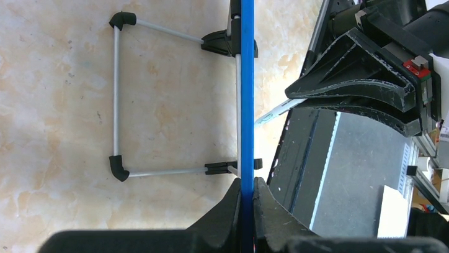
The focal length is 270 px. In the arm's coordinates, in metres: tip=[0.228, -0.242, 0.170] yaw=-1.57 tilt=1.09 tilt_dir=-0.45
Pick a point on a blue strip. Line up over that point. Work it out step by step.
Blue strip: pixel (247, 197)
Spot straight below the gripper: (148, 174)
Gap right in the picture ≈ -0.024 m, after correcting for the viewing angle (in raw pixels, the point is right of the landing spot)
Gap up in the picture ≈ -0.003 m
Picture right, in the arm's axes = (cos(yaw), sin(yaw)) = (cos(-1.57), sin(-1.57)) = (0.001, -1.000)
Picture up, in the arm's axes = (-sin(yaw), cos(yaw)) = (1.000, 0.001)
Move = gap right × picture right + gap up × picture up = -0.024 × (0.001, -1.000) + (-0.003) × (1.000, 0.001) = (-0.003, 0.024) m
Goal = tip + move = (0.228, -0.242) + (-0.003, 0.024) = (0.225, -0.218) m
Distance to move = √((-0.003)² + 0.024²) = 0.024 m
Lined up before moving (within 0.02 m)? 0.024 ≥ 0.02, so no
